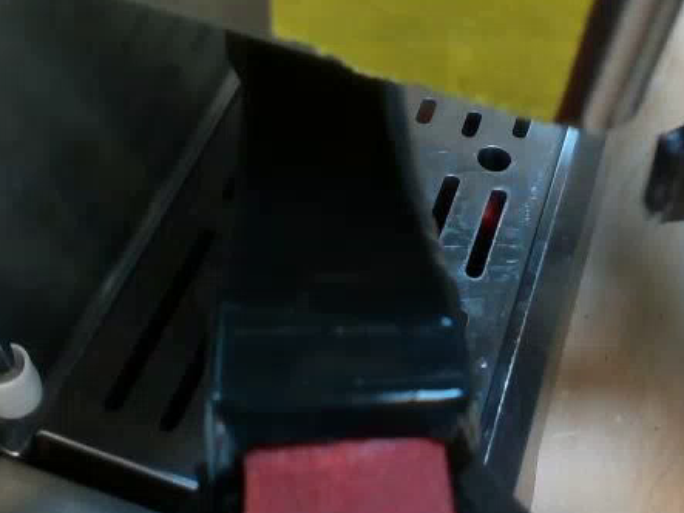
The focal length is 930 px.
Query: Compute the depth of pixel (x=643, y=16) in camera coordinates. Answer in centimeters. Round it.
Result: Approximately 7 cm
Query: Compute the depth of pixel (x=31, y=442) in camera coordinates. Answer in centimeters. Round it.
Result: Approximately 24 cm
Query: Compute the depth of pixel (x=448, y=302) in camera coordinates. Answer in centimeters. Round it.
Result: Approximately 9 cm
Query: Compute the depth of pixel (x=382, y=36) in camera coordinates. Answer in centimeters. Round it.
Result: Approximately 8 cm
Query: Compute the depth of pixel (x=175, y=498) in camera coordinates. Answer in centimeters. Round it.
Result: Approximately 23 cm
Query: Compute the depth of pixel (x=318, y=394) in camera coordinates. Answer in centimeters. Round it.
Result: Approximately 9 cm
